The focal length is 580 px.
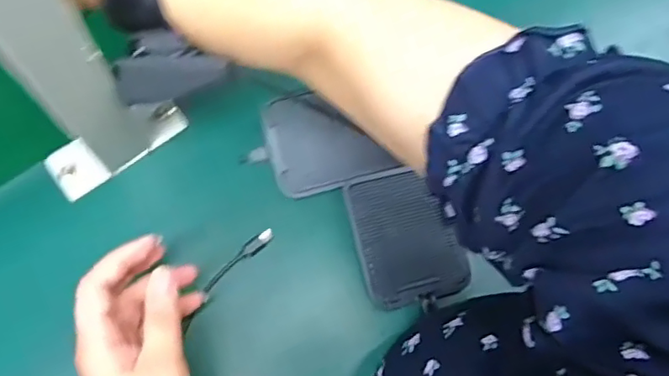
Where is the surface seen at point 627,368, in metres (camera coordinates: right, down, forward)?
(0.091, 0.056, 0.180)

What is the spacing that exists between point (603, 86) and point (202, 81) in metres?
0.23

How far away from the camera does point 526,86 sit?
0.23 meters

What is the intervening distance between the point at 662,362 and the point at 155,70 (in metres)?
0.30

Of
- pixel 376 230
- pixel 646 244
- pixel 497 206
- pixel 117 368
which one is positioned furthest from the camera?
pixel 376 230

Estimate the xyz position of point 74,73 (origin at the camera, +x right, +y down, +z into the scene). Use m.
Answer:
(-0.140, -0.062, 0.312)

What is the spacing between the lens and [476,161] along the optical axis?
23.4 cm

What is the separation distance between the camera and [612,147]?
0.20 m

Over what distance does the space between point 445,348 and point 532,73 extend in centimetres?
13.7

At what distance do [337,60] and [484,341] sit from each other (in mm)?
156

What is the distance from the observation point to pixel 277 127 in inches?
17.24

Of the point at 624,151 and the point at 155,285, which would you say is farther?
the point at 155,285

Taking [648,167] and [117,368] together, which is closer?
[648,167]

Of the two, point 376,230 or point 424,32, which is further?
point 376,230

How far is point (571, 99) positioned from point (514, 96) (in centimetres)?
2.3

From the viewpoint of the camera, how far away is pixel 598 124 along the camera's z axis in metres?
0.21

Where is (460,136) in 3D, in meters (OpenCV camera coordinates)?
(0.053, -0.021, 0.241)

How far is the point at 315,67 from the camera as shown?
1.023ft

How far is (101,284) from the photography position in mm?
323

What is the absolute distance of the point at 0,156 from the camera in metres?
0.53

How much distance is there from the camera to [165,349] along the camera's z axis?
0.31 meters

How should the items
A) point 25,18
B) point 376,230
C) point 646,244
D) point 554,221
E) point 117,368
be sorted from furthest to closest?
1. point 376,230
2. point 117,368
3. point 25,18
4. point 554,221
5. point 646,244

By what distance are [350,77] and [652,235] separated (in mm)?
163
